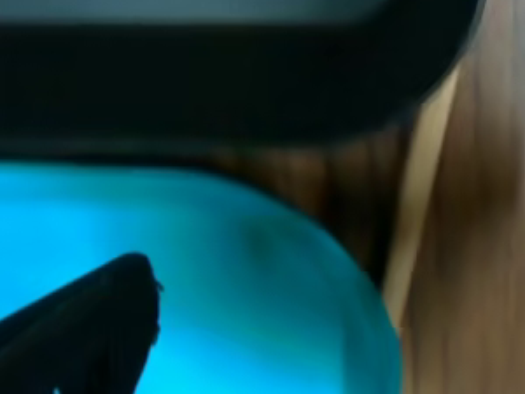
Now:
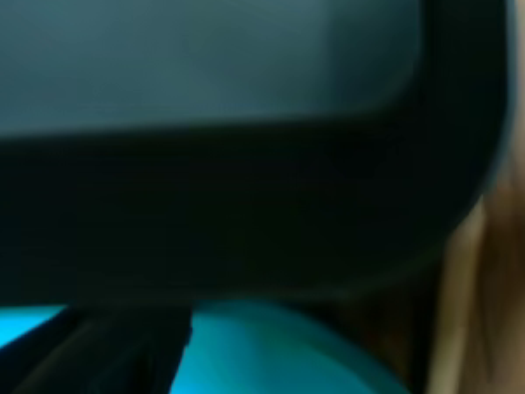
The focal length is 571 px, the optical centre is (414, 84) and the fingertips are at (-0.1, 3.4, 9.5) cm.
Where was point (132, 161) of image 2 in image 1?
[126, 50]
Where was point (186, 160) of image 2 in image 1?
[178, 51]
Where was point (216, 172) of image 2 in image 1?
[207, 62]
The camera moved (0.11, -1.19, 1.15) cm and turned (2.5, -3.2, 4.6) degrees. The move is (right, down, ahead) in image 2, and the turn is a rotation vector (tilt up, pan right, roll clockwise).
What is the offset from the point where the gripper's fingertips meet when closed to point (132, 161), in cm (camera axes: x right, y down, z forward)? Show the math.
Same point in image 1: (126, 50)
Lens distortion: small
With the camera's turn undone = (126, 50) rotated by (-2.5, 3.2, -4.6) degrees = (164, 97)
Parallax in y = 97 - 161 = -64 px
Pixels from centre = 97 - 84 = 13 px
Depth = (focal length * move down - pixels from centre * move ahead) / parallax = (571 * (-1.19) - 13 * 1.15) / (-64) = (-679.49 - 14.95) / (-64) = -694.44 / (-64) = 10.9 cm
Right of the camera = (x - centre x) * depth / focal length = (132 - 414) * 10.9 / 571 = -5.4 cm
Down from the camera = (y - centre y) * depth / focal length = (161 - 84) * 10.9 / 571 = 1.5 cm
Offset = (right, down, depth) - fingertips = (-5.4, 1.5, 10.9) - (-0.1, 3.4, 9.5) = (-5.3, -1.9, 1.4) cm
Would the fingertips close on that exact spot? no
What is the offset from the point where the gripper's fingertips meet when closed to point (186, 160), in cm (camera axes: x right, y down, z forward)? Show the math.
Same point in image 1: (178, 51)
Lens distortion: small
With the camera's turn undone = (178, 51) rotated by (-2.5, 3.2, -4.6) degrees = (214, 94)
Parallax in y = 94 - 160 = -66 px
Pixels from centre = 94 - 84 = 10 px
Depth = (focal length * move down - pixels from centre * move ahead) / parallax = (571 * (-1.19) - 10 * 1.15) / (-66) = (-679.49 - 11.5) / (-66) = -690.99 / (-66) = 10.5 cm
Right of the camera = (x - centre x) * depth / focal length = (186 - 414) * 10.5 / 571 = -4.2 cm
Down from the camera = (y - centre y) * depth / focal length = (160 - 84) * 10.5 / 571 = 1.4 cm
Offset = (right, down, depth) - fingertips = (-4.2, 1.4, 10.5) - (-0.1, 3.4, 9.5) = (-4.1, -2.0, 1.0) cm
Would the fingertips close on that exact spot? no
